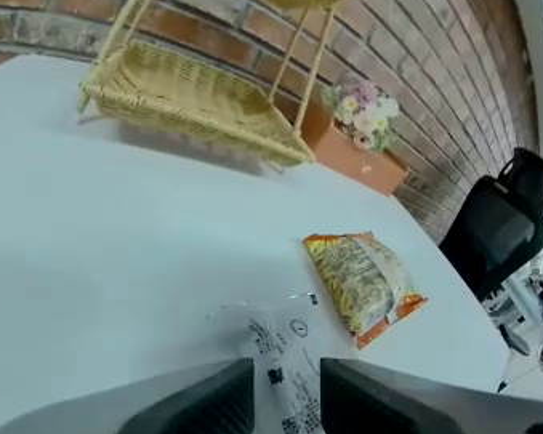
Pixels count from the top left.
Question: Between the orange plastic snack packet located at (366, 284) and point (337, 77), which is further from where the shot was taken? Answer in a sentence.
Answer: Of the pair point (337, 77) and the orange plastic snack packet located at (366, 284), the one farther out is point (337, 77).

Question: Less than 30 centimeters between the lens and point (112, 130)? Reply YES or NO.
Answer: YES

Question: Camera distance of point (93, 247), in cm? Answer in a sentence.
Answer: Seen from the camera, point (93, 247) lies at a depth of 12.2 centimeters.

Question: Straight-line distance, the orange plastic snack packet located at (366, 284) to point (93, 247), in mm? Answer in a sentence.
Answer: The segment joining the orange plastic snack packet located at (366, 284) and point (93, 247) has a length of 183 millimeters.

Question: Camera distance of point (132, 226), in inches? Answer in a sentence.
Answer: Looking through the camera, point (132, 226) is about 5.8 inches away.

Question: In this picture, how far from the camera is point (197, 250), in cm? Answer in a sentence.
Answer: Relative to the camera, point (197, 250) sits at a depth of 15.8 centimeters.

